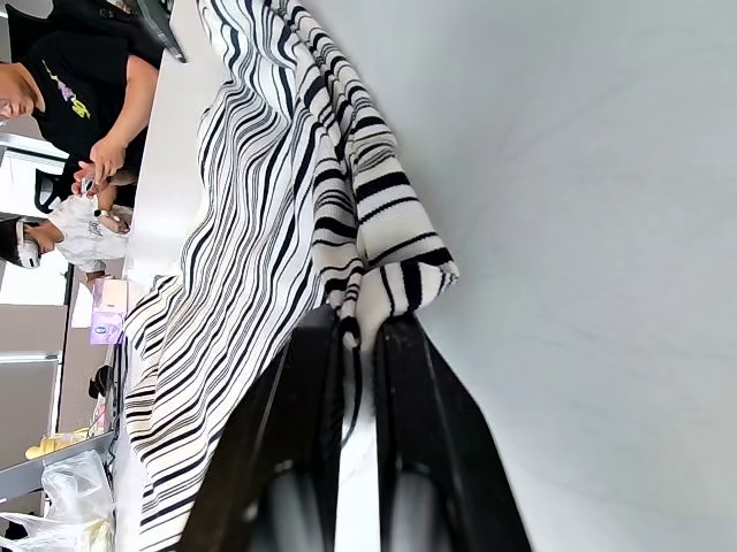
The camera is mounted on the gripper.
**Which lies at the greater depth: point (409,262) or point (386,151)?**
point (386,151)

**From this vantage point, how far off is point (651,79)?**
7.5 centimeters

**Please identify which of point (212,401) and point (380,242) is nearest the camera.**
point (380,242)

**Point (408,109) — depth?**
12.0 centimeters

